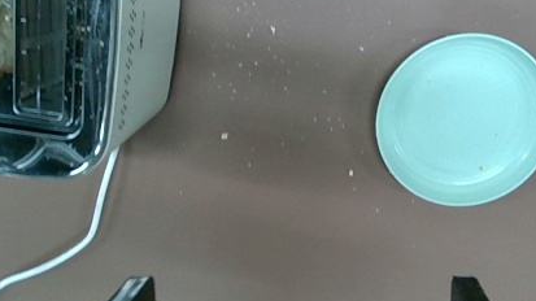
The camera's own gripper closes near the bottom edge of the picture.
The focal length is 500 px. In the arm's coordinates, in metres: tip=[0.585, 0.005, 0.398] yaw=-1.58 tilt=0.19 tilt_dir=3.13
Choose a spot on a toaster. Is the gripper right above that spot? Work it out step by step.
Toaster: pixel (40, 0)
Where the gripper would land: (326, 51)
Error right in the picture ≈ -0.212 m
Error up in the picture ≈ 0.075 m
Picture right, in the arm's axes = (cos(yaw), sin(yaw)) = (cos(-1.58), sin(-1.58)) = (-0.009, -1.000)
Picture up, in the arm's axes = (-sin(yaw), cos(yaw)) = (1.000, -0.009)
Move = error right × picture right + error up × picture up = -0.212 × (-0.009, -1.000) + 0.075 × (1.000, -0.009) = (0.077, 0.211) m
New position = tip + move = (0.585, 0.005) + (0.077, 0.211) = (0.662, 0.216) m
Distance to move = √(0.077² + 0.211²) = 0.225 m
Lined up (within 0.02 m)? 0.225 ≥ 0.02, so no
